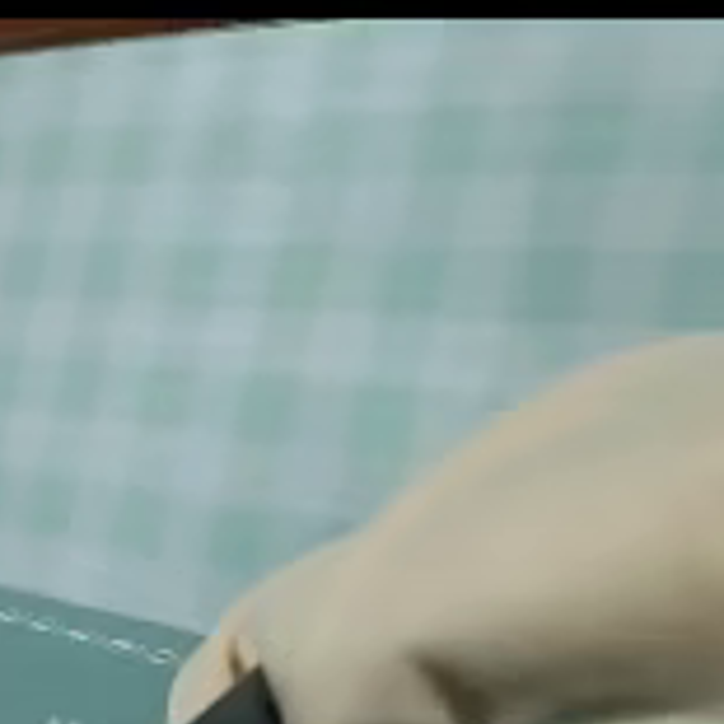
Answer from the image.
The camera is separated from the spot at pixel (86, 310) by 71.9 centimetres.
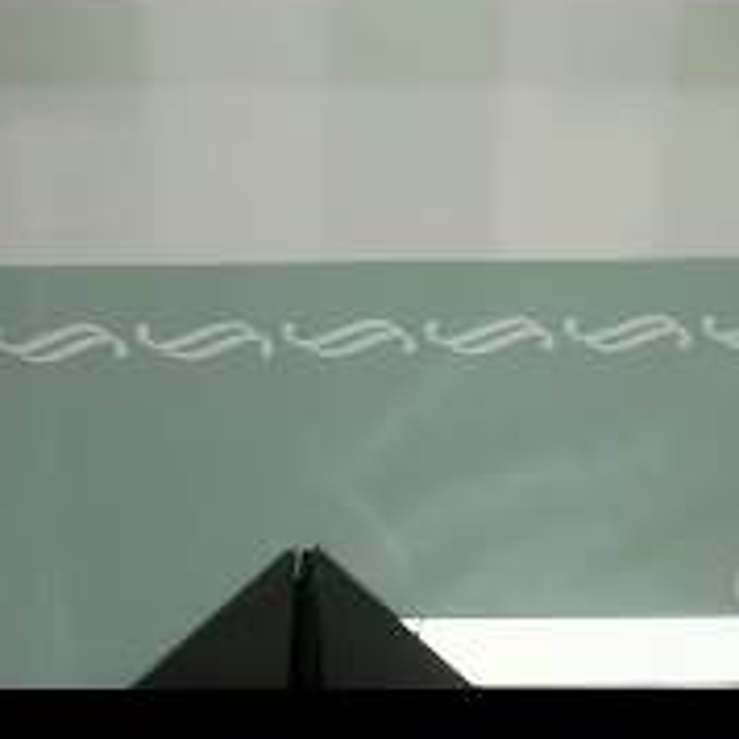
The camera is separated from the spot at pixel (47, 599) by 26.1 centimetres.
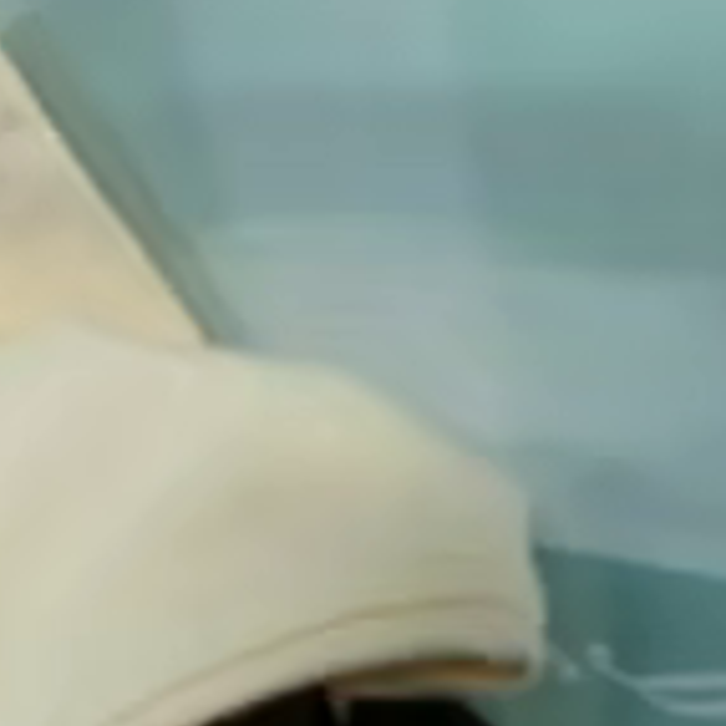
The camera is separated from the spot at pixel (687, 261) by 13.7 centimetres.
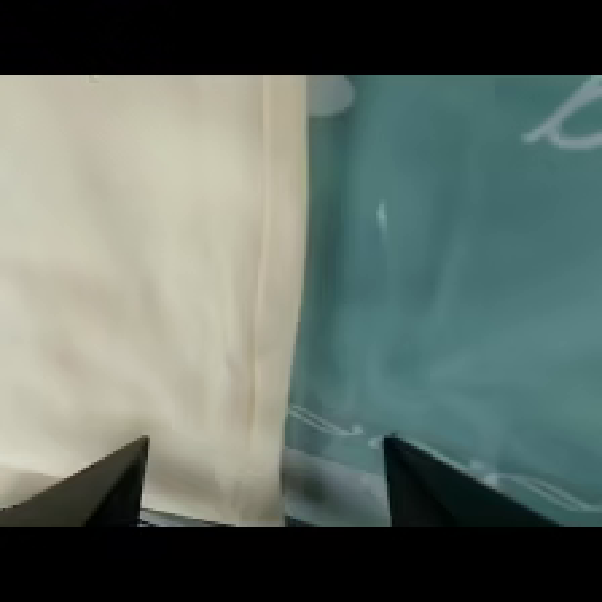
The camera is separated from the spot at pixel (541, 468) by 18.1 centimetres.
